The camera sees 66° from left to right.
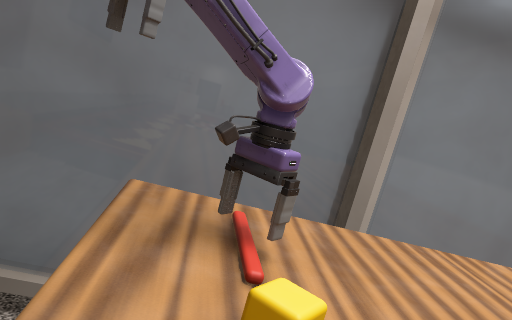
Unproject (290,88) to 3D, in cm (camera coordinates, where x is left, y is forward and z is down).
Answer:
(-4.9, 56.1, -10.1)

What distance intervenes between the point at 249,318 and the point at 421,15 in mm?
1365

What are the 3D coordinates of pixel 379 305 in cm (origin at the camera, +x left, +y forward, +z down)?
(-17.1, 54.9, 20.1)

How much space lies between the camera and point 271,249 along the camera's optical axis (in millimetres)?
645

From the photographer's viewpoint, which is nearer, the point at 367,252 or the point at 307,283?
the point at 307,283

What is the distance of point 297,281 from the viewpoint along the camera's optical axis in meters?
0.551

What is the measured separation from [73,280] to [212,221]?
31.6 cm

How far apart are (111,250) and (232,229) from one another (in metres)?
0.242

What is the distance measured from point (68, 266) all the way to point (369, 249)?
571mm

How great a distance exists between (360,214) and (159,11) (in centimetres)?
110.8

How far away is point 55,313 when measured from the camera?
0.347 m

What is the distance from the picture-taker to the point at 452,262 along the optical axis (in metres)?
0.875

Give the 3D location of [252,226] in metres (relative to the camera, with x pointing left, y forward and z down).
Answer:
(0.006, 0.735, 0.123)

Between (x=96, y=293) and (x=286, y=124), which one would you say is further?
(x=286, y=124)

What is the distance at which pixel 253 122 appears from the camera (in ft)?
1.939

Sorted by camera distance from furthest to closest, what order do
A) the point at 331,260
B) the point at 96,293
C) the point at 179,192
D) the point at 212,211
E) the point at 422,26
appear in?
the point at 422,26, the point at 179,192, the point at 212,211, the point at 331,260, the point at 96,293

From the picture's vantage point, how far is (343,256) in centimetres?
71.1

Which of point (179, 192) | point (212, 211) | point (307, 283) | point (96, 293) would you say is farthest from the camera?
point (179, 192)

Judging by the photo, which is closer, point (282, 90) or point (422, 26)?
point (282, 90)

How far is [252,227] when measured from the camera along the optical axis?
2.392 feet

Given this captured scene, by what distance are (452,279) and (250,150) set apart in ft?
1.567

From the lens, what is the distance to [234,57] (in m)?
0.573

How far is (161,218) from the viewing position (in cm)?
64.5
